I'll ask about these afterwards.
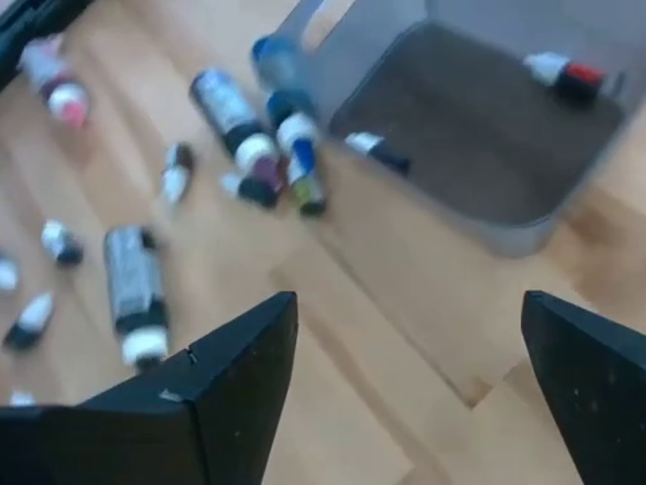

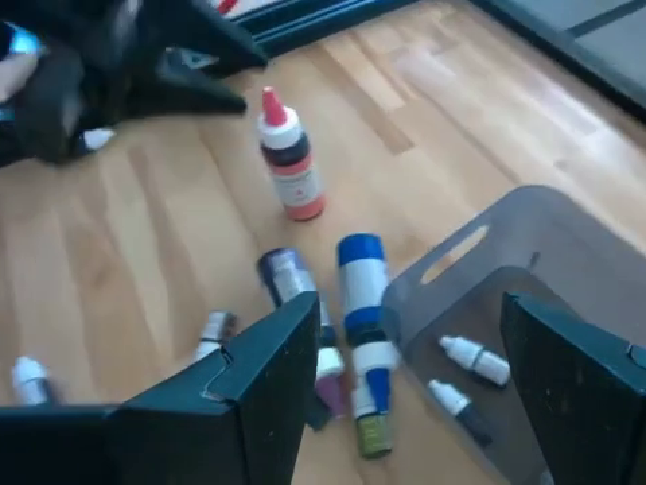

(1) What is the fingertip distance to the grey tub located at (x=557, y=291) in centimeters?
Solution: Approximately 23.9 centimetres
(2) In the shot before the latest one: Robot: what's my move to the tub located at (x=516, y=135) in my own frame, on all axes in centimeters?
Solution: Right by 7.7 centimetres, up by 2.1 centimetres, forward by 19.2 centimetres
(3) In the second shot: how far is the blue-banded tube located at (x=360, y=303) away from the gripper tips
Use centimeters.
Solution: Approximately 18.1 centimetres
